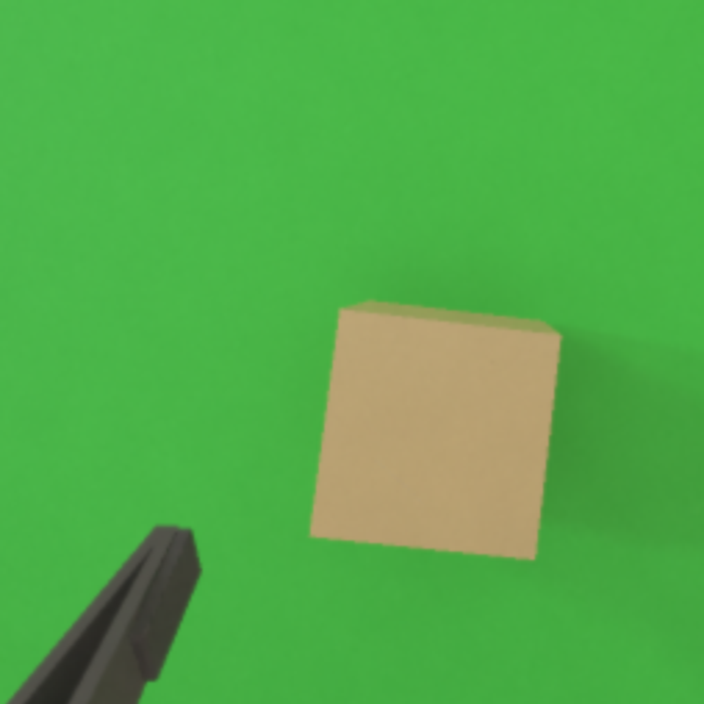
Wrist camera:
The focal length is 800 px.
1. Seen from the camera, which is farther off, the cube at (436,430) or point (45,128)?
point (45,128)
2. How much distance separates the camera from point (386,422)? (Unit: inches)
roughly 6.4 inches
3. For this image, determine the depth of point (261,652). (Unit: inches)
roughly 8.6 inches
